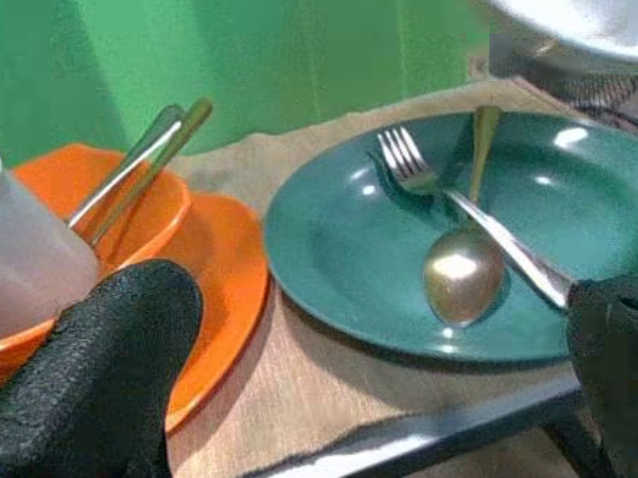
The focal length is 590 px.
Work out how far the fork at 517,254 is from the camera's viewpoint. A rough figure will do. Approximately 30 cm.
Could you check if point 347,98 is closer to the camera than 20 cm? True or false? False.
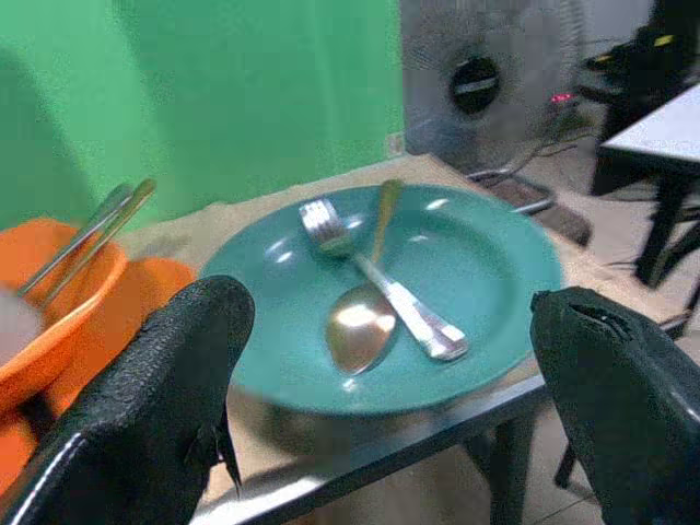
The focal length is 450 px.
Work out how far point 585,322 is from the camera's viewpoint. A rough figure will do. Approximately 8 cm.
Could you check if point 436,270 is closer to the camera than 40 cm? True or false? True.
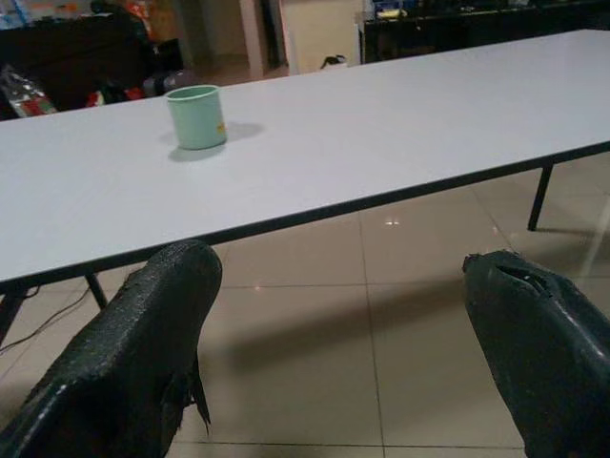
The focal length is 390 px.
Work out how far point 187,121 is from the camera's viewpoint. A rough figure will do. Approximately 50 cm.
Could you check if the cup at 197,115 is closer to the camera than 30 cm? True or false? False.
